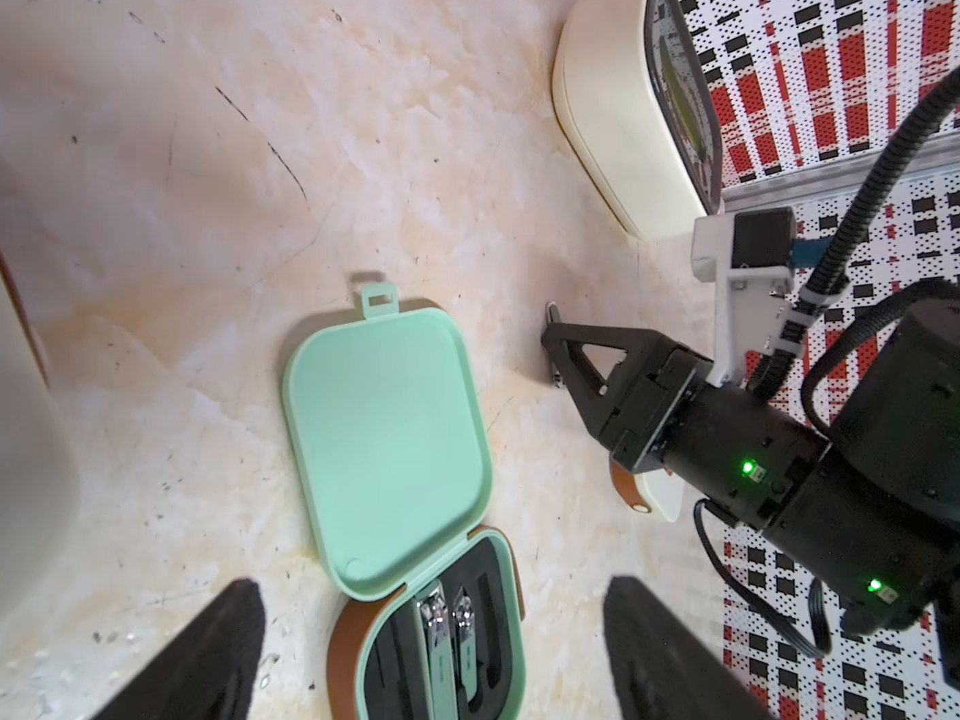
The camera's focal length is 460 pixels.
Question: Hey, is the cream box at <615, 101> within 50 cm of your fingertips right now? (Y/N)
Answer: Y

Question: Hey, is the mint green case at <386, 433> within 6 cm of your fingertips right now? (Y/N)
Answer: N

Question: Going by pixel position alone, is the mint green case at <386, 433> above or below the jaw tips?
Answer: above

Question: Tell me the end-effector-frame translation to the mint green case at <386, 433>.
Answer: left by 1.9 cm / down by 4.1 cm / forward by 10.8 cm

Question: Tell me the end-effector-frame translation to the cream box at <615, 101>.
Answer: right by 12.8 cm / up by 8.4 cm / forward by 28.6 cm

